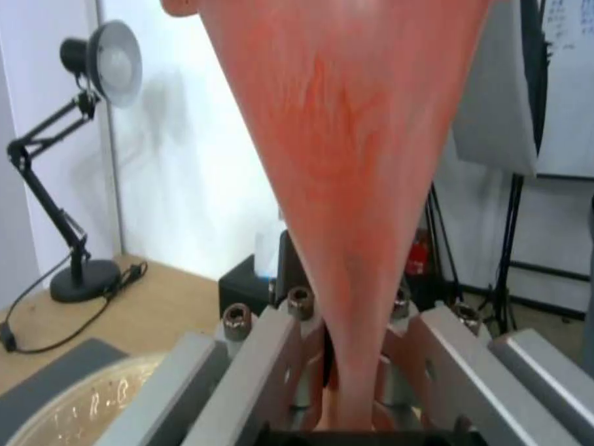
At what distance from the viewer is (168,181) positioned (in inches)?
33.10

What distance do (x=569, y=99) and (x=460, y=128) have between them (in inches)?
36.77

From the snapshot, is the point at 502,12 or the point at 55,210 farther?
the point at 502,12

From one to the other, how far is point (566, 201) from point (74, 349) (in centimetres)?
277.8

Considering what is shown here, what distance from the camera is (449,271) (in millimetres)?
2621

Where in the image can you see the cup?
(358, 151)

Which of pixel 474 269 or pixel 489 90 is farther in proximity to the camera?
pixel 474 269

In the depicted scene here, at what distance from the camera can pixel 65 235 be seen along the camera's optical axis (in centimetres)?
75.1

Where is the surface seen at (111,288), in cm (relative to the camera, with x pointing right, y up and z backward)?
(-44.1, -11.7, -75.8)

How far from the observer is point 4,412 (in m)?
0.471

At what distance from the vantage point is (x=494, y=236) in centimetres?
248.2

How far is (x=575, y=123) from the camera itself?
2.006 m

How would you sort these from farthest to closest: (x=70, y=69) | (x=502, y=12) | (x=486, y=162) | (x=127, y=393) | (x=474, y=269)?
(x=474, y=269) → (x=486, y=162) → (x=502, y=12) → (x=70, y=69) → (x=127, y=393)

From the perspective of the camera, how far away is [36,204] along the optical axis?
1.040 metres

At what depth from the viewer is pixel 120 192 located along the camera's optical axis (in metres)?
0.927

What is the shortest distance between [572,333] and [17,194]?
2979mm

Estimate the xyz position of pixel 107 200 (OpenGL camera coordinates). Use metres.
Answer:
(-0.537, 0.049, -0.904)

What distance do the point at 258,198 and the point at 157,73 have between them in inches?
14.04
